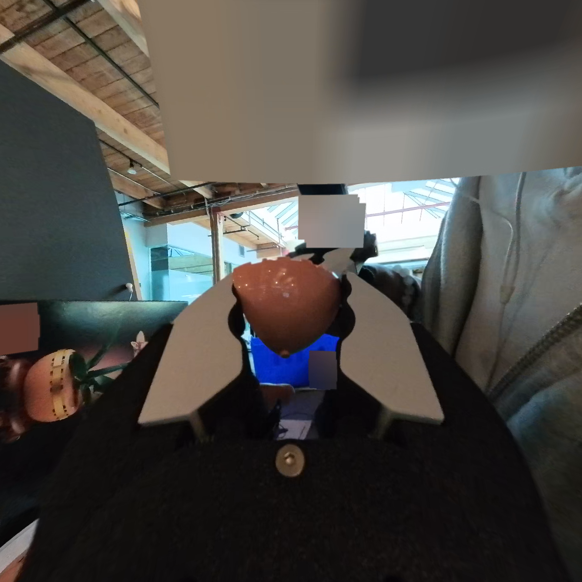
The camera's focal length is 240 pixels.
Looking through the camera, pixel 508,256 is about 20 cm away.
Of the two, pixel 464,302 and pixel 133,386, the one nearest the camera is pixel 133,386.
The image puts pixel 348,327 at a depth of 10 cm.
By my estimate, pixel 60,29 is 221 cm from the camera.
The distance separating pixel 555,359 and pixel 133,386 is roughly 20 cm.
